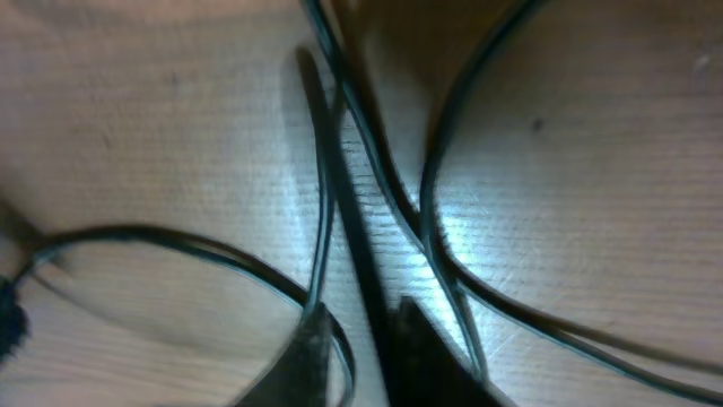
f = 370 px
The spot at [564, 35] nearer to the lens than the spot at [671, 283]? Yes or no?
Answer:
yes
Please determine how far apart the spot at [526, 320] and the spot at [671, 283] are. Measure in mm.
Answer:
~45 millimetres
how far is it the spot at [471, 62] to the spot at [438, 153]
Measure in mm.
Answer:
~26 millimetres
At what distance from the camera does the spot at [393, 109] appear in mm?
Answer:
~104 millimetres
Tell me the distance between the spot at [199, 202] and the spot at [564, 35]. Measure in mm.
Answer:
~123 millimetres
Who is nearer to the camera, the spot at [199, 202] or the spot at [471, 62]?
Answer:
the spot at [471, 62]
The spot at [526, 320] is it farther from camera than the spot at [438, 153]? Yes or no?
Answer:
yes
